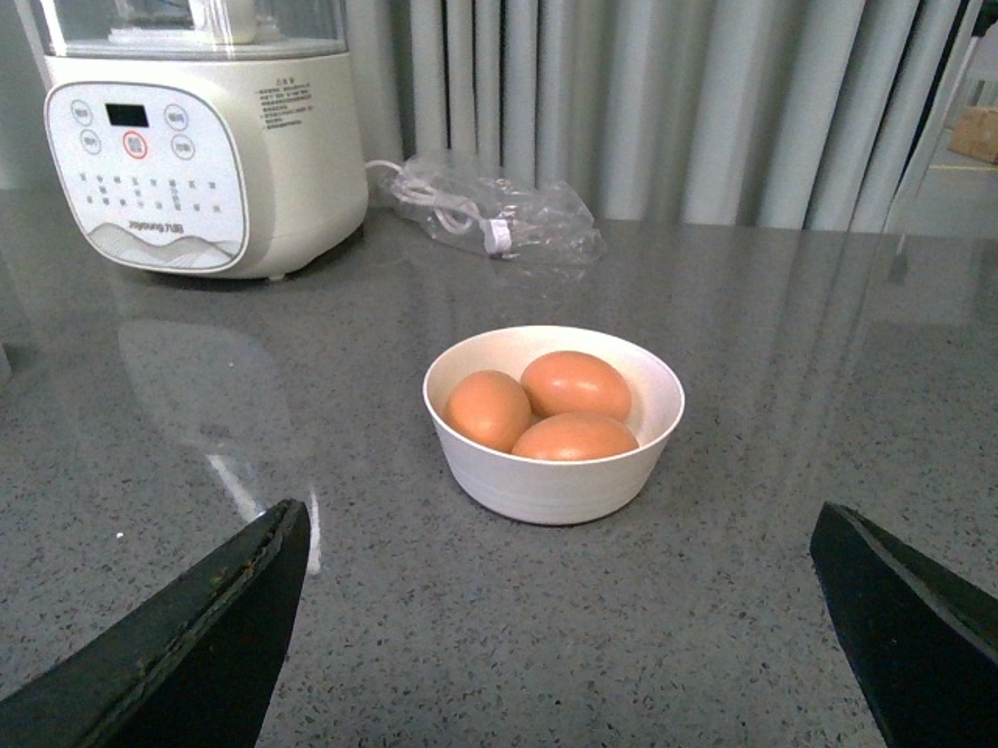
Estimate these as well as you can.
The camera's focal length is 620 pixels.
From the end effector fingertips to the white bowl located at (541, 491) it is 15 centimeters.
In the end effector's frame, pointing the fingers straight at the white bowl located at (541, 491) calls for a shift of 1 centimeter right and 9 centimeters down.
